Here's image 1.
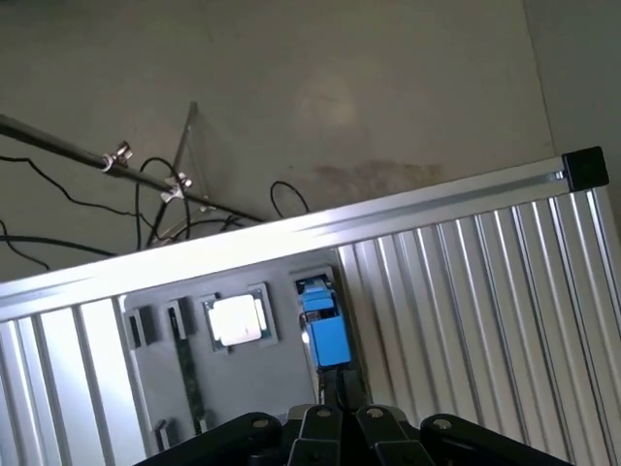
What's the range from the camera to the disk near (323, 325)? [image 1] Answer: 21.2cm
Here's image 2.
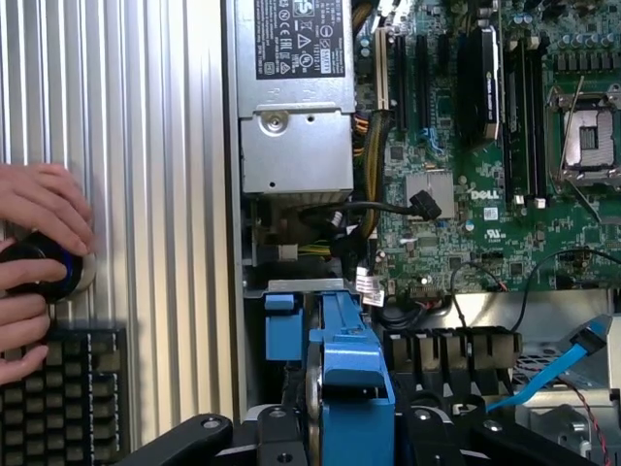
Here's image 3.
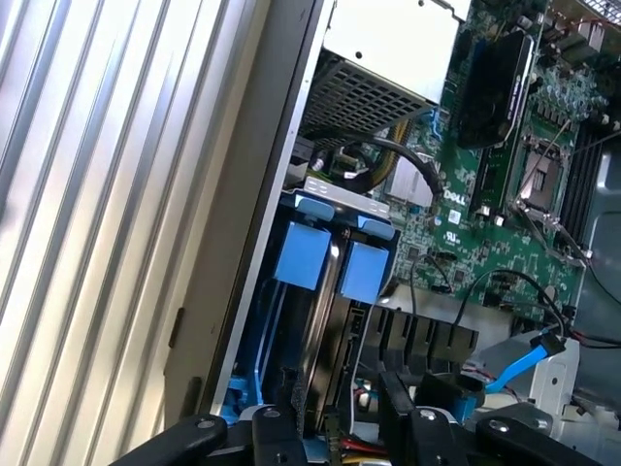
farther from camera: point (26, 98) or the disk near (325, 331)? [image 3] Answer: point (26, 98)
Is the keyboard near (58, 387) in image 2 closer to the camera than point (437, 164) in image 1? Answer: yes
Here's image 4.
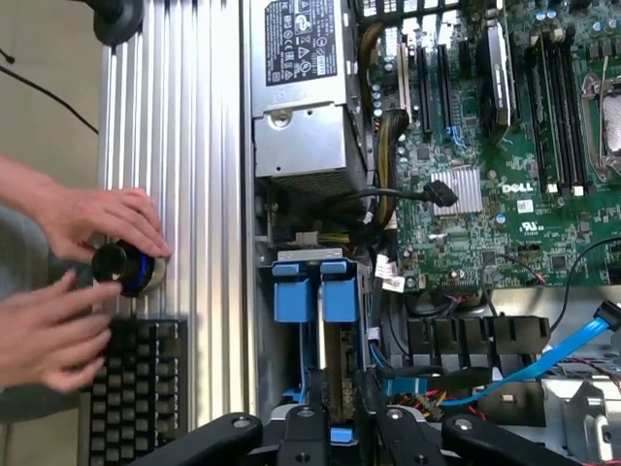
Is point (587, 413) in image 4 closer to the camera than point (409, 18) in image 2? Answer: yes
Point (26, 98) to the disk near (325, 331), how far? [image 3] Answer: 26.4cm
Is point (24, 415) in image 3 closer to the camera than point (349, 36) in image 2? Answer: no
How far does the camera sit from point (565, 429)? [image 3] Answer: 31.5cm
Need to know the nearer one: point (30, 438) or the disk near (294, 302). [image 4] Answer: the disk near (294, 302)
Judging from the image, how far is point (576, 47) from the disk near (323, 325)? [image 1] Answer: 132.1cm
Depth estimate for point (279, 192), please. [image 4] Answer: 29.3cm
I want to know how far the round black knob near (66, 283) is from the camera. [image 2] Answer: 35.3cm
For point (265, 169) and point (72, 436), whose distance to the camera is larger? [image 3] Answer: point (72, 436)
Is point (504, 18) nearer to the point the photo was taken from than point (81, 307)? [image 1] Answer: no
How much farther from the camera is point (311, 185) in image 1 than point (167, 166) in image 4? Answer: 73.0cm
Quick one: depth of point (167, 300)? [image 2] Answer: 38.7cm
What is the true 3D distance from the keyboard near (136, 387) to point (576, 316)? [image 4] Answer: 44.9cm
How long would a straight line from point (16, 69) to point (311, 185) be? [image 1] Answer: 103.2cm
